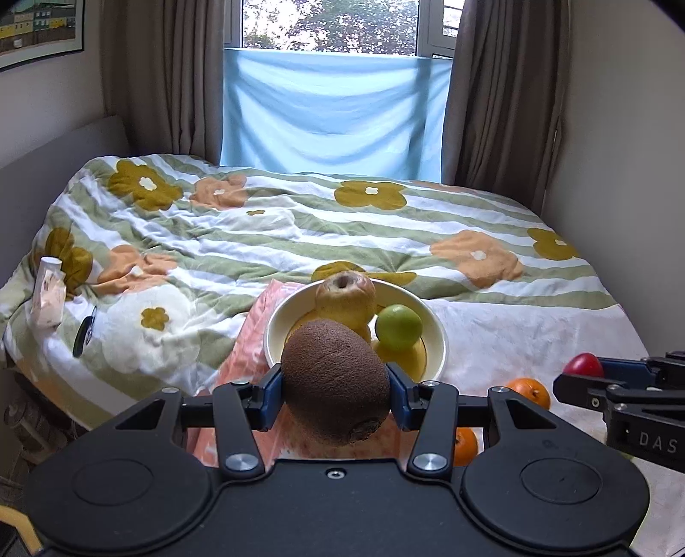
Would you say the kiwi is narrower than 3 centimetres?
No.

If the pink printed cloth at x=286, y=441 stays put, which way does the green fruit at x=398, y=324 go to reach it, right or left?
left

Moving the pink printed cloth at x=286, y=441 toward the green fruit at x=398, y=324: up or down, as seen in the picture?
up

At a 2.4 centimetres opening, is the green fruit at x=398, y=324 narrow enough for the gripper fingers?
No.

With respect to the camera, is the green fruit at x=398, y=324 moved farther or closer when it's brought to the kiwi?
closer

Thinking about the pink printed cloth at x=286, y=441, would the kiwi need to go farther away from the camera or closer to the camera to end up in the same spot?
farther

